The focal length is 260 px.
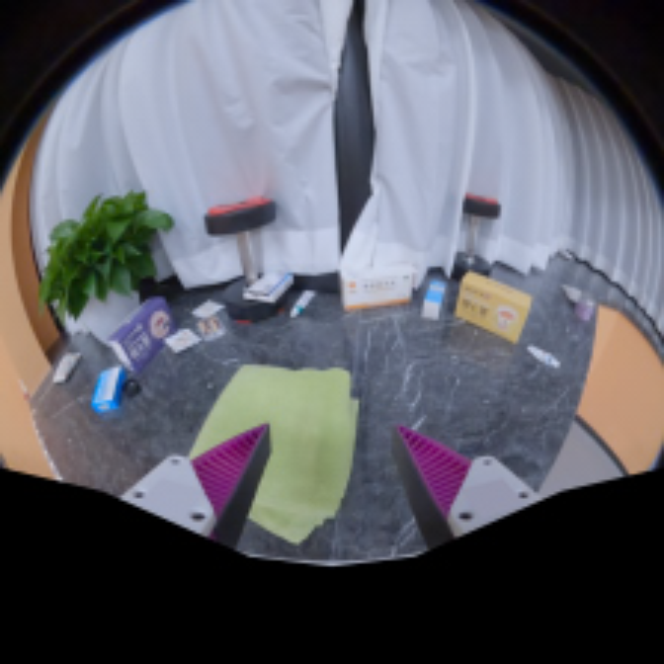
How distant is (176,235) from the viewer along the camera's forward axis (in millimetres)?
546

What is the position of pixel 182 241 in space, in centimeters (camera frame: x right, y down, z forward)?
(-39.0, -23.3, 56.4)

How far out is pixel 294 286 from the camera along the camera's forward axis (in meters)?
0.68

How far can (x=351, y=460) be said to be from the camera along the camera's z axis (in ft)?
1.00

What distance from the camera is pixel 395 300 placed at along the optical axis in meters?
0.62

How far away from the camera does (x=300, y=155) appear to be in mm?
447

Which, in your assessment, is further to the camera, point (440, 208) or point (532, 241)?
point (532, 241)

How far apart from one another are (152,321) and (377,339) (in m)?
0.51

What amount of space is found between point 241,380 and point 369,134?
0.56 metres

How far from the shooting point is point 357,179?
1.681 feet

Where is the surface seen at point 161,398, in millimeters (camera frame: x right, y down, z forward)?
(-324, 128, 401)

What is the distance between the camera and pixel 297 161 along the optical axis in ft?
1.50

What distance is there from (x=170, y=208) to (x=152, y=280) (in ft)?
1.24

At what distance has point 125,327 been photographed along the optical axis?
0.43 m

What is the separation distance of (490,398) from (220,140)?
2.414 feet

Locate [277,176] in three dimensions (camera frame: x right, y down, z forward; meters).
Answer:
(-0.118, -0.330, 0.475)

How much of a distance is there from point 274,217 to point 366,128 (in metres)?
0.29

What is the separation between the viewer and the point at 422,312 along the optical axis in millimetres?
589

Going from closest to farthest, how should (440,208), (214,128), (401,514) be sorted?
(401,514) → (214,128) → (440,208)

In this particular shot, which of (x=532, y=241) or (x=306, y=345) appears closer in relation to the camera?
(x=306, y=345)

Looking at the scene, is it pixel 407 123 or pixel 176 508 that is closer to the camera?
pixel 176 508

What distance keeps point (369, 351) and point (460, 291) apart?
25.8cm

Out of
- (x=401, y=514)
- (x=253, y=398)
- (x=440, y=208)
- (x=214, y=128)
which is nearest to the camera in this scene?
(x=401, y=514)
